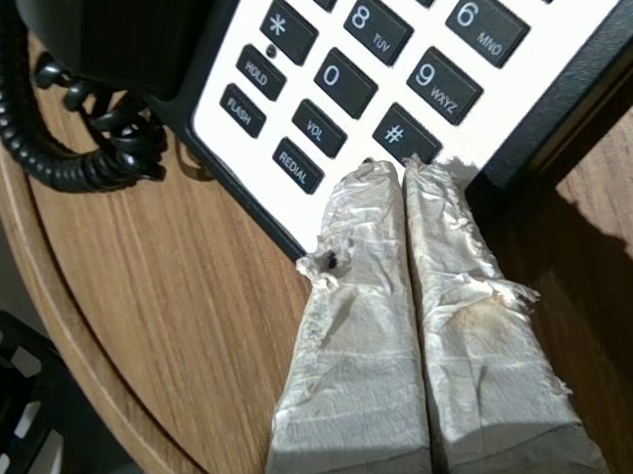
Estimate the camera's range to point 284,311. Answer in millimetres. 212 mm.
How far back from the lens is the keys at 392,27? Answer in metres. 0.129 m.
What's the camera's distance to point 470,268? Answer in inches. 3.7 in.
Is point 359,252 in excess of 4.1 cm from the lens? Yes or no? Yes.
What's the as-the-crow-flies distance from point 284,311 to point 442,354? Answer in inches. 5.3 in.
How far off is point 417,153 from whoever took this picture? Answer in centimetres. 13.5 cm.
